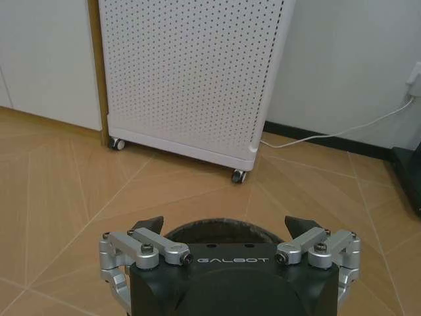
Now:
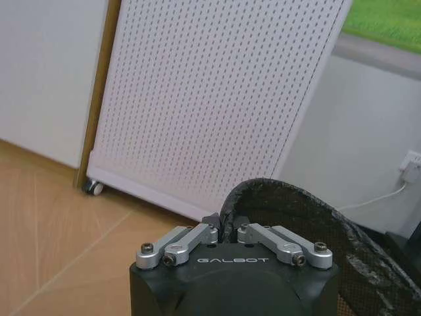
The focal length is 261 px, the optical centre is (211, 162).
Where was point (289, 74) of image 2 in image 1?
[258, 18]
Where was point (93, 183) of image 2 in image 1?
[115, 141]
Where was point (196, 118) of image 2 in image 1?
[184, 74]
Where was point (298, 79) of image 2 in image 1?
[267, 22]
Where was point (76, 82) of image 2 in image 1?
[80, 58]
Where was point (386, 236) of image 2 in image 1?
[392, 152]
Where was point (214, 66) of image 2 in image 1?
[189, 23]
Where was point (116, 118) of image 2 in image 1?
[120, 83]
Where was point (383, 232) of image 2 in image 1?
[389, 147]
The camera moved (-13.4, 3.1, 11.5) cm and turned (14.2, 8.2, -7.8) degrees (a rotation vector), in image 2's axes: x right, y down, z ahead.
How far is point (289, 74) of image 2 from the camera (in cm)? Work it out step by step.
Match in image 1: (258, 18)
Lens distortion: small
Corrected for the turn = (258, 18) rotated by (-14.2, -8.2, 7.8) degrees = (230, 100)
Disparity in x = 230 - 289 = -59 px
Pixels from centre = 230 - 211 = 19 px
Depth = (focal length * move right - pixels from centre * move ahead) / disparity = (261 * (-13.4) - 19 * 11.5) / (-59) = (-3497.4 - 218.5) / (-59) = -3715.9 / (-59) = 63.0 cm
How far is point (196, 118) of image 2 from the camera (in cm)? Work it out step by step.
Match in image 1: (184, 74)
Lens distortion: small
Corrected for the turn = (184, 74) rotated by (-14.2, -8.2, 7.8) degrees = (155, 135)
Disparity in x = 155 - 196 = -41 px
Pixels from centre = 155 - 211 = -56 px
Depth = (focal length * move right - pixels from centre * move ahead) / disparity = (261 * (-13.4) - (-56) * 11.5) / (-41) = (-3497.4 - (-644)) / (-41) = -2853.4 / (-41) = 69.6 cm
